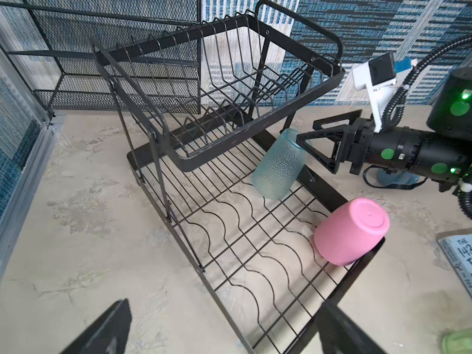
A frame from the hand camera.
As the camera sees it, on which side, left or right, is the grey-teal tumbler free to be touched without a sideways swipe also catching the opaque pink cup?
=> left
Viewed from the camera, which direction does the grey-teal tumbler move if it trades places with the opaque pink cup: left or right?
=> right
